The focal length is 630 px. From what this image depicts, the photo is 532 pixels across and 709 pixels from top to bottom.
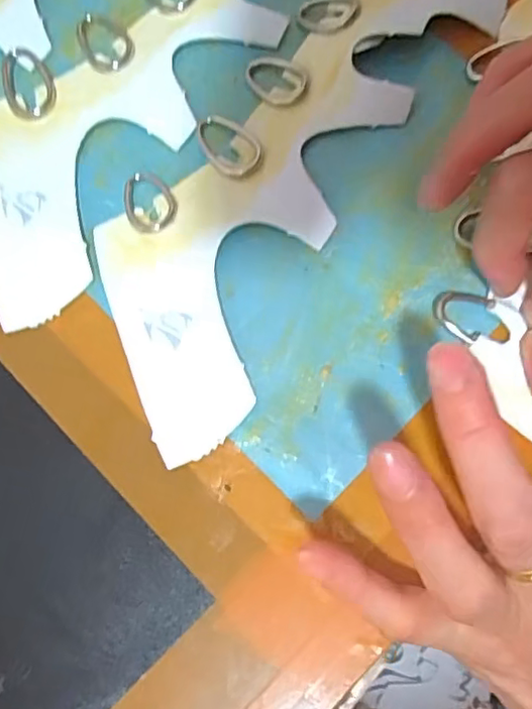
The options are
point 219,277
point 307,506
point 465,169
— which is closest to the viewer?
point 465,169

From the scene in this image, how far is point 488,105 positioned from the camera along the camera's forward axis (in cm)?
18.8

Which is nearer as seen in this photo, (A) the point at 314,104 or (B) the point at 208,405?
(B) the point at 208,405

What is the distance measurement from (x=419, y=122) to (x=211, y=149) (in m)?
0.086

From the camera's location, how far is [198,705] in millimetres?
203

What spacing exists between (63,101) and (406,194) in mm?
148

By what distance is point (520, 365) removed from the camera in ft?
0.738

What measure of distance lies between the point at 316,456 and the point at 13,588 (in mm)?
116

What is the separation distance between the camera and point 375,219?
0.826 feet

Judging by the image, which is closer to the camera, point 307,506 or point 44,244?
point 307,506

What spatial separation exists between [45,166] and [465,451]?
19.8 centimetres

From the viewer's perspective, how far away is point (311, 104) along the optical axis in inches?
10.21

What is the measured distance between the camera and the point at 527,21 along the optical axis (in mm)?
260

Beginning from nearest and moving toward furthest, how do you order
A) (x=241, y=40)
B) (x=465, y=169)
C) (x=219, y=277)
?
(x=465, y=169)
(x=219, y=277)
(x=241, y=40)

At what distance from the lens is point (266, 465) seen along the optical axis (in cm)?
22.6

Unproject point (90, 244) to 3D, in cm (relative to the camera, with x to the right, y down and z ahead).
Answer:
(-6.9, -4.3, 25.1)

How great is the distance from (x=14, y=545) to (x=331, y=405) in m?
0.123

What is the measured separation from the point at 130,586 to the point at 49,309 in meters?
0.109

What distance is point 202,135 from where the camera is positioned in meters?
0.263

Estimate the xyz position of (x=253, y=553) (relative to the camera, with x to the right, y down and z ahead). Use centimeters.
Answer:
(-0.4, 6.9, 21.8)

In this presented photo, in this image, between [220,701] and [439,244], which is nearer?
[220,701]

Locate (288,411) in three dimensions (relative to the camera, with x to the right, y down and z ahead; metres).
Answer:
(0.008, 0.021, 0.231)

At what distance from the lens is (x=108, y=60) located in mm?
273
